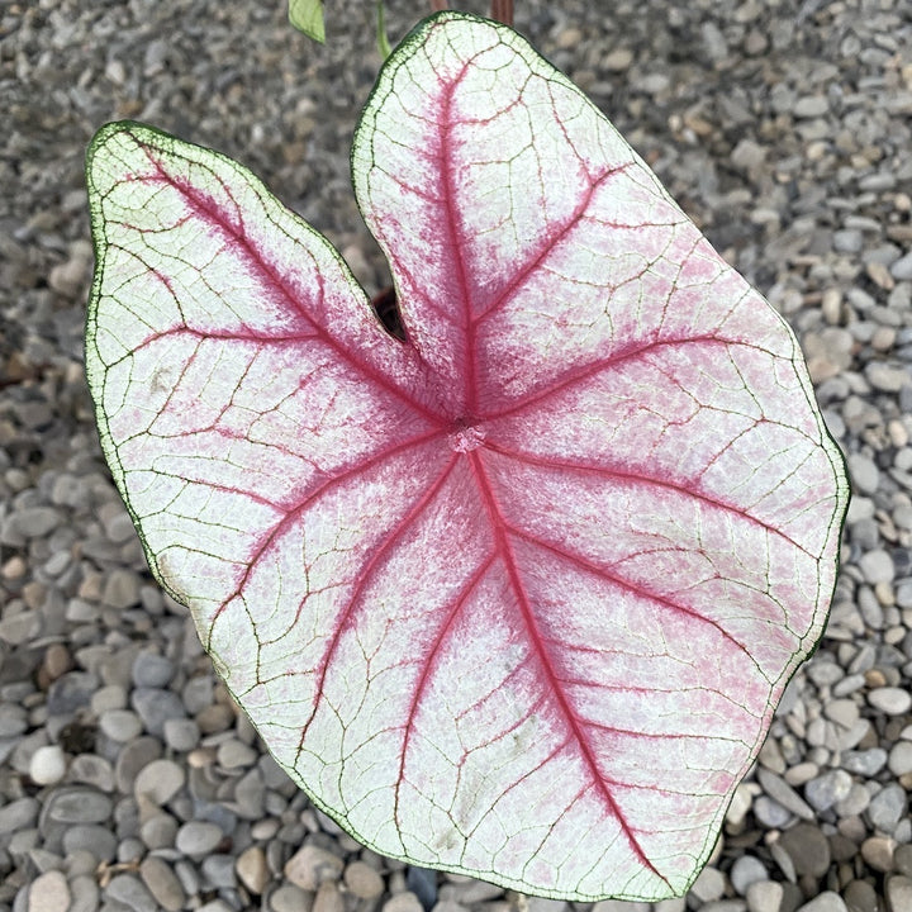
**Give me the depth of the red midrib located at (547,661). Don't use digits.**
thirty-six centimetres

**From the camera, how far is the caladium leaf located at (473,475)? Don't use digits.**
thirty-six centimetres

**Are the camera and the pebble located at (79,806) separated by more than 30 centimetres? Return a boolean.**
true

**What's the straight distance from the red midrib located at (547,661) over to the pebble located at (79,806)? Don't use digits.**
twenty-four centimetres

**How much distance separates the camera from the spot at (585,214)? Don't use digits.**
thirty-three centimetres

**Estimate the distance between the camera and the spot at (42,540). Don't use digits.**
fifty-nine centimetres

